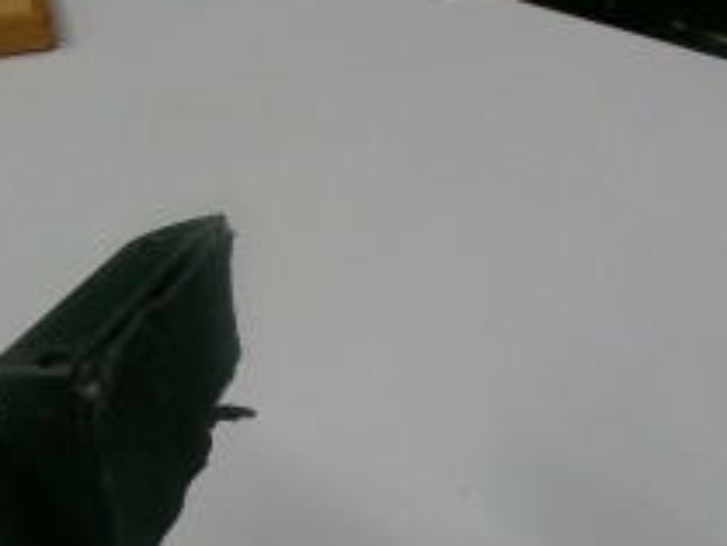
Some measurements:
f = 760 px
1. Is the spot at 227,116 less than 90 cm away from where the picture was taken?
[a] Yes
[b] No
[a]
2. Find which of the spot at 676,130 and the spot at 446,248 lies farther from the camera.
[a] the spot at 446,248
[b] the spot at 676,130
[b]
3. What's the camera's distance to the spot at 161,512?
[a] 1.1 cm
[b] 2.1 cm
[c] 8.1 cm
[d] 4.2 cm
[c]
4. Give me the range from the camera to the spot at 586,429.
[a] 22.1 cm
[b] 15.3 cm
[a]
